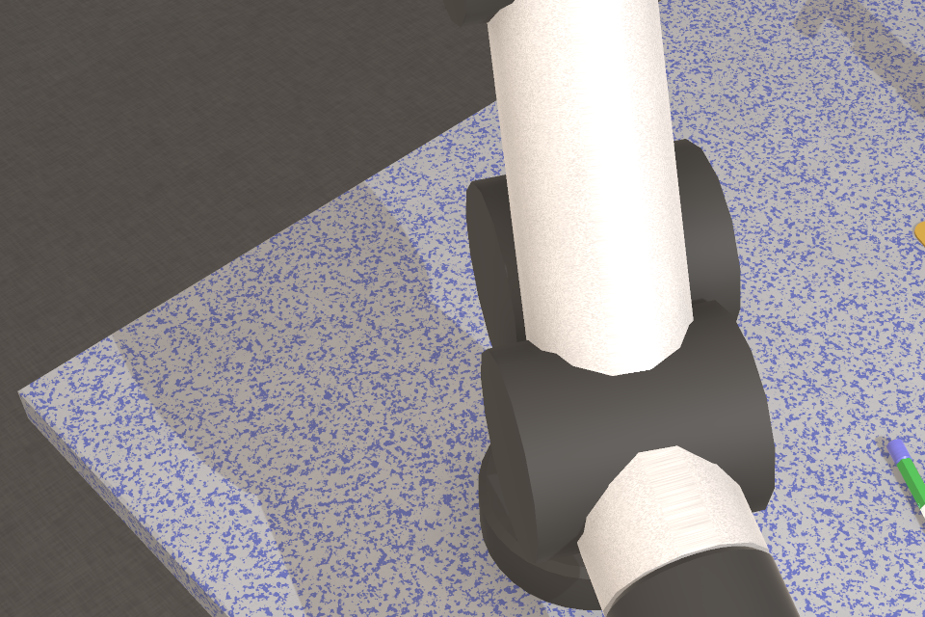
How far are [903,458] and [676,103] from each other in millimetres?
324

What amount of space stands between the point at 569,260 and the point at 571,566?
8.09 inches

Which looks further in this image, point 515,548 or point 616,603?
point 515,548

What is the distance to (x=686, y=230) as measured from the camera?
59.7cm

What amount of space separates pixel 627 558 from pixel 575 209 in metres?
0.130

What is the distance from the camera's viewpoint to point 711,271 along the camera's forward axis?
0.600 meters

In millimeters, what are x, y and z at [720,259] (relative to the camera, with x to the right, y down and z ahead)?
(104, -20, 601)

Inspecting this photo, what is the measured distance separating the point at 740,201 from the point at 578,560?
314mm

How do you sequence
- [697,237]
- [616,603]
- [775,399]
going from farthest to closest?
[775,399] > [697,237] > [616,603]

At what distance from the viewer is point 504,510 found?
73.4 cm

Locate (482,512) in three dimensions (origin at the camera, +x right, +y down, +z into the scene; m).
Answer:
(0.010, 0.101, 0.741)

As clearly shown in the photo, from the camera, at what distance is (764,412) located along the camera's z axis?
0.562 meters

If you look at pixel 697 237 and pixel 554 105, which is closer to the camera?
pixel 554 105

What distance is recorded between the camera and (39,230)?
2180 mm

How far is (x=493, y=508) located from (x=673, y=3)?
49.4 centimetres

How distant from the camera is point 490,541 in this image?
0.742m

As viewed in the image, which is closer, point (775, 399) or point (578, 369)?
point (578, 369)

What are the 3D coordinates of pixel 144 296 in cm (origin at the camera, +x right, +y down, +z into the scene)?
(-44.4, -1.7, 207.5)

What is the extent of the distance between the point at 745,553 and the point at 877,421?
29.7 centimetres

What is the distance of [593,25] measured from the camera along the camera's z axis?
0.548 metres

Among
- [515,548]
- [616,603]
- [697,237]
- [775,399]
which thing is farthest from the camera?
[775,399]

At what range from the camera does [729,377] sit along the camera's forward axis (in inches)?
22.18

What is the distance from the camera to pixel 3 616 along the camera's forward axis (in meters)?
1.721
